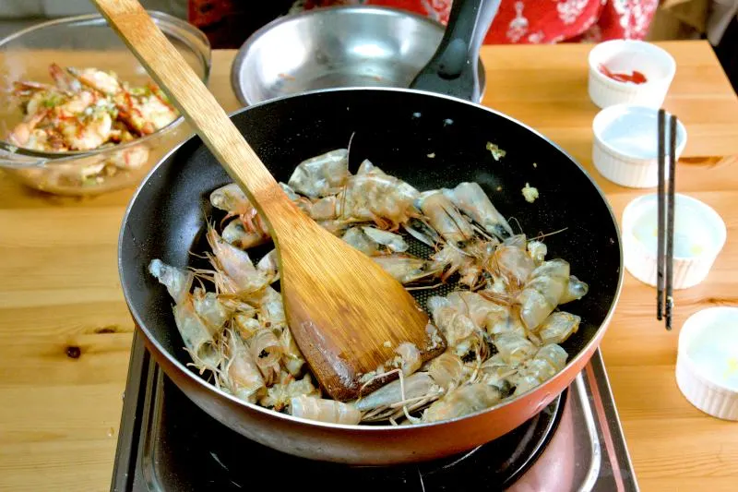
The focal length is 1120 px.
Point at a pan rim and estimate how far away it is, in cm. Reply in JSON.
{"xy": [372, 426], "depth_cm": 53.8}
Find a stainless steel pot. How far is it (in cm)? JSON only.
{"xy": [336, 52], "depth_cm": 90.0}
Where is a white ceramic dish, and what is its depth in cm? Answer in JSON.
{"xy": [686, 243], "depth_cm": 74.7}
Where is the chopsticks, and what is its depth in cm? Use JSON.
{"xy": [665, 222], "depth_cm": 75.4}
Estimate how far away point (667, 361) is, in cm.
69.3
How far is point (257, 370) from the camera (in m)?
0.648
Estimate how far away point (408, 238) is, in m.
0.755
